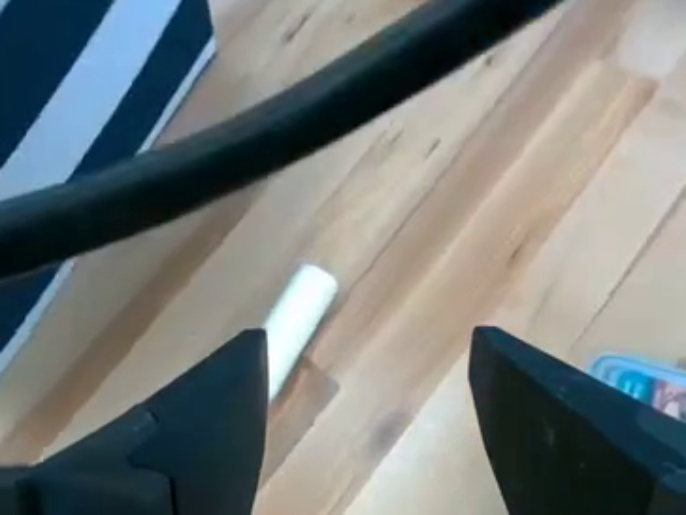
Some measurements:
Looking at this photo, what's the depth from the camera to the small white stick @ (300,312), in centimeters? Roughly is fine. 37 centimeters.
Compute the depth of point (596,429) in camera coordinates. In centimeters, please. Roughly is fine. 7 centimeters.
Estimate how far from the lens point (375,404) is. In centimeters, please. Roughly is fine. 34 centimeters.
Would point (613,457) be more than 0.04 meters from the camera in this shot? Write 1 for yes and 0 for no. 1
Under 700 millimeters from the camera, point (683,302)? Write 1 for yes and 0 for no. 1
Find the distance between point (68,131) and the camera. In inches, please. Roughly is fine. 14 inches.
